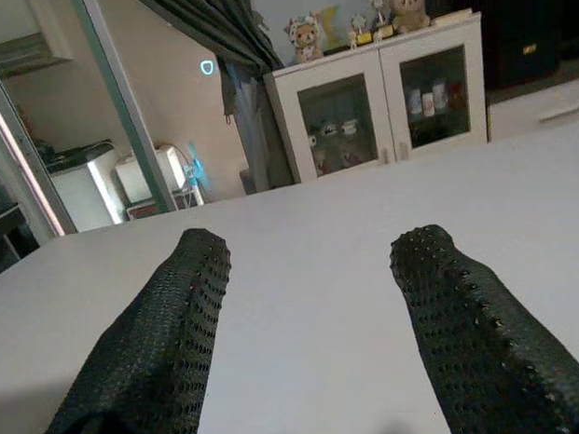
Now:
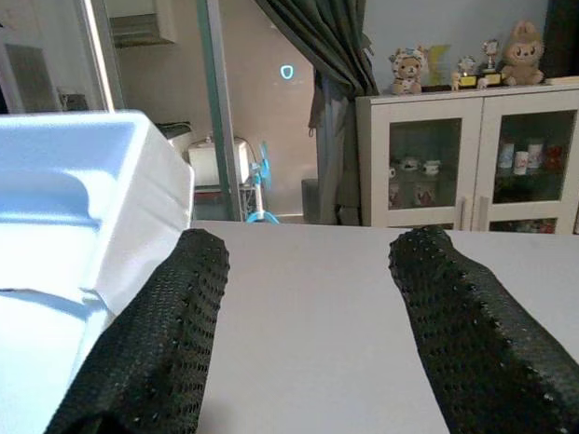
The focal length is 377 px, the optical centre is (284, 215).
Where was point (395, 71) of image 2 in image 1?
[293, 41]
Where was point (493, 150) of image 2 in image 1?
[400, 97]
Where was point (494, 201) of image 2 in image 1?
[414, 146]
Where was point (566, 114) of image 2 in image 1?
[456, 50]
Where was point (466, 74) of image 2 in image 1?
[361, 32]
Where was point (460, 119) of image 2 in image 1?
[362, 75]
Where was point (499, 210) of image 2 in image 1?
[419, 152]
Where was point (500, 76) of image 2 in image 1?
[392, 27]
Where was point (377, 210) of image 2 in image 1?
[306, 178]
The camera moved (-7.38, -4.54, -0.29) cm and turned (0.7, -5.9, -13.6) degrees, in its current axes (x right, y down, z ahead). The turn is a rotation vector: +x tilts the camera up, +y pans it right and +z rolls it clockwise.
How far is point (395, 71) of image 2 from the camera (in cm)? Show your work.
In image 1: (293, 41)
Lens distortion: small
Corrected for the turn = (293, 41) rotated by (-0.7, 5.9, 13.6) degrees = (372, 56)
Shift in x = 372 - 395 = -23 px
Pixels from centre = 372 - 284 = 88 px
Depth = (focal length × move right - pixels from centre × move ahead) / shift = (377 × (-7.38) - 88 × (-0.29)) / (-23) = (-2782.26 - (-25.52)) / (-23) = -2756.74 / (-23) = 119.9 cm
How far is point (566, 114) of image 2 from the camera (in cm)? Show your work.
In image 1: (456, 50)
Lens distortion: small
Corrected for the turn = (456, 50) rotated by (-0.7, 5.9, 13.6) degrees = (540, 98)
Shift in x = 540 - 566 = -26 px
Pixels from centre = 540 - 284 = 256 px
Depth = (focal length × move right - pixels from centre × move ahead) / shift = (377 × (-7.38) - 256 × (-0.29)) / (-26) = (-2782.26 - (-74.24)) / (-26) = -2708.02 / (-26) = 104.2 cm
